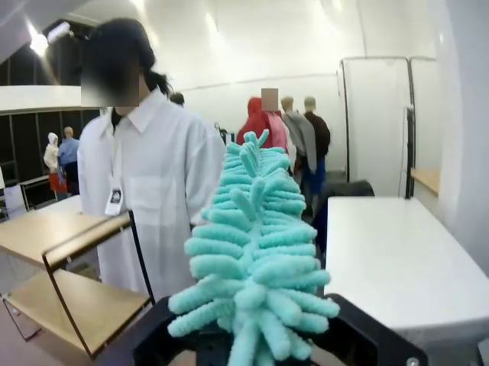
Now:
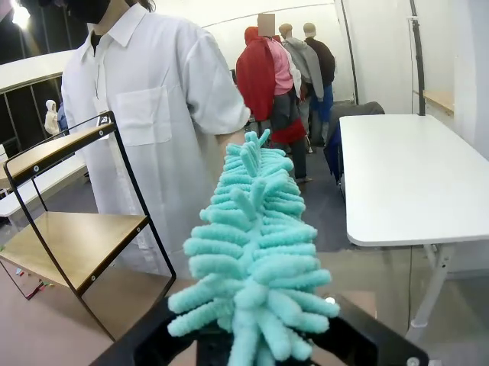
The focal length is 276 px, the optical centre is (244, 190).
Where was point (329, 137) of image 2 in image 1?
[318, 210]
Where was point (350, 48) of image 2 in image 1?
[346, 123]
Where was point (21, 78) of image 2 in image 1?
[27, 104]
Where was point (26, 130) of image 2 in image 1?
[25, 157]
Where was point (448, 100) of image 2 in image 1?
[434, 181]
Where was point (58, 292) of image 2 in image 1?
[57, 341]
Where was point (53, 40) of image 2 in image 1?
[64, 72]
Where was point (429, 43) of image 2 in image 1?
[423, 119]
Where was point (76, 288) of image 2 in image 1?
[91, 352]
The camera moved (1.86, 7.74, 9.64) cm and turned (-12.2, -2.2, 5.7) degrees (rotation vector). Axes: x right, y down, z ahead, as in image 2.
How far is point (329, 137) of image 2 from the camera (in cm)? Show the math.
Match in image 1: (318, 210)
Lens distortion: small
Without the rotation = (318, 210) rotated by (12.2, 2.2, -5.7) degrees = (329, 143)
Shift in y = 143 - 137 = 6 px, too small to triangulate
Estimated depth ≈ 220.5 cm
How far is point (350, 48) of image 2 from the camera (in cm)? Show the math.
Match in image 1: (346, 123)
Lens distortion: too large to triangulate
Estimated depth ≈ 280.9 cm
